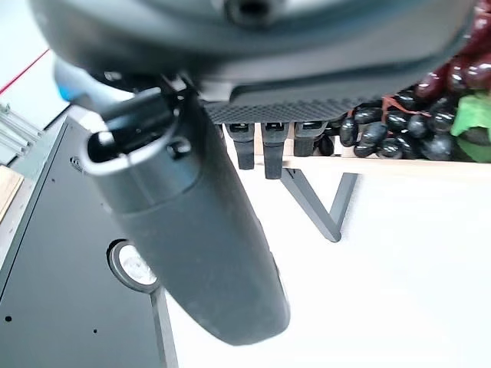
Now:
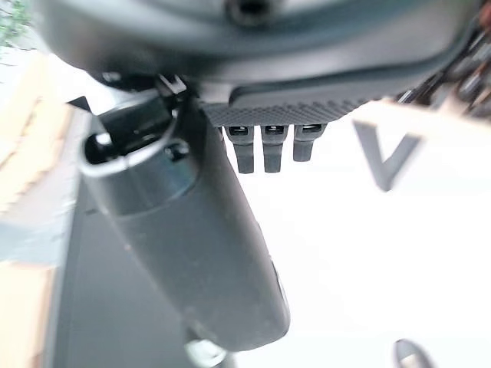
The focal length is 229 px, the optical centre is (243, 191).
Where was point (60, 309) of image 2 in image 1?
out of view
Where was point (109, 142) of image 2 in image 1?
on the gripper
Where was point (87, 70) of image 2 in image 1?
on the gripper
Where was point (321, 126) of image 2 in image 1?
on the gripper
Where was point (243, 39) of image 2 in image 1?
on the gripper
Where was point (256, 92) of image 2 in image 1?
on the gripper
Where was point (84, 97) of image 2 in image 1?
on the gripper
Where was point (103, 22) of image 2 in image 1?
on the gripper
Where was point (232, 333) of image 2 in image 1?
on the gripper
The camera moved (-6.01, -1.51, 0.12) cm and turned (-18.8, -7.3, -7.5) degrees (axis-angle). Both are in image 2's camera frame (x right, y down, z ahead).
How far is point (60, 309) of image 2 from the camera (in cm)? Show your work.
Match in image 1: out of view, so can't triangulate
Estimated depth ≈ 35.3 cm
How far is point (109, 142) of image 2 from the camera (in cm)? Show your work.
Match in image 1: it moves with the camera, so can't triangulate
Estimated depth ≈ 5.3 cm
